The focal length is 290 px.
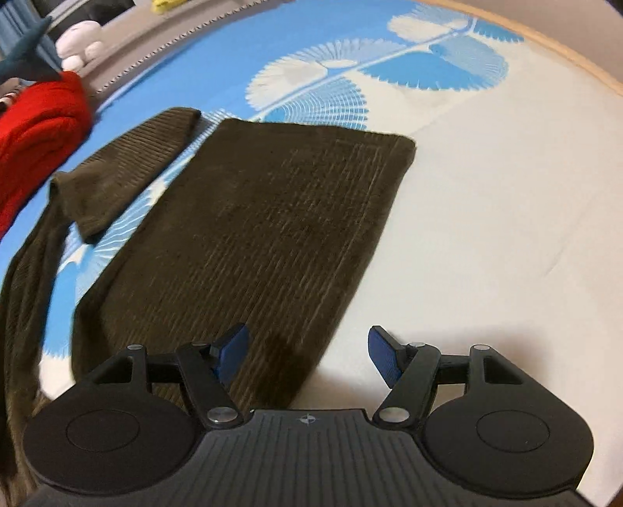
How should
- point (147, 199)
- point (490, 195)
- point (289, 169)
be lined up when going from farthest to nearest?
point (147, 199)
point (289, 169)
point (490, 195)

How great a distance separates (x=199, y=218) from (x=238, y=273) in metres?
0.080

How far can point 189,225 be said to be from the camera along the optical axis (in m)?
0.257

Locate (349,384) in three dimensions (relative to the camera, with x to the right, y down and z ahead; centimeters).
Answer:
(2.5, 7.5, 16.7)

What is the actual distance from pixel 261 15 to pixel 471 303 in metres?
0.969

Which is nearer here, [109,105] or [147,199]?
[147,199]

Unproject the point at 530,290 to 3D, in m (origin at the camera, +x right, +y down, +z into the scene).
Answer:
(0.158, 0.020, 0.163)

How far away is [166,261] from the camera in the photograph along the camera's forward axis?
24.3cm

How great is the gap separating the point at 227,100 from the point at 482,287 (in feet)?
1.377

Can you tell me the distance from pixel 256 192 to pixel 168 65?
71.7 centimetres

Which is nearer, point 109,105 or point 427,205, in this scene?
point 427,205

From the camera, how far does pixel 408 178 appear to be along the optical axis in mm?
236

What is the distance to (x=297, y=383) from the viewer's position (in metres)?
0.171

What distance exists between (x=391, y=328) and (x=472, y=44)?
0.484 m

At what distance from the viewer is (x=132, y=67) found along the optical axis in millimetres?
790

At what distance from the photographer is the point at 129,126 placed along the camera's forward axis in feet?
1.517

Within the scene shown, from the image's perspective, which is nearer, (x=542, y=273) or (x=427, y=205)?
(x=542, y=273)

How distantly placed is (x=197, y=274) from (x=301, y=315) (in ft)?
0.318

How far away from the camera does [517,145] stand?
223 millimetres

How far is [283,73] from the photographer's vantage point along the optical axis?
1.277 ft

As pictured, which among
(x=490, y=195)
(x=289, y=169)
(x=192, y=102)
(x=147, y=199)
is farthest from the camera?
(x=192, y=102)

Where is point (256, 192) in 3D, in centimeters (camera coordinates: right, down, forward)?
(-4.7, -6.2, 25.4)

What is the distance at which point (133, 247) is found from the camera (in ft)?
0.866
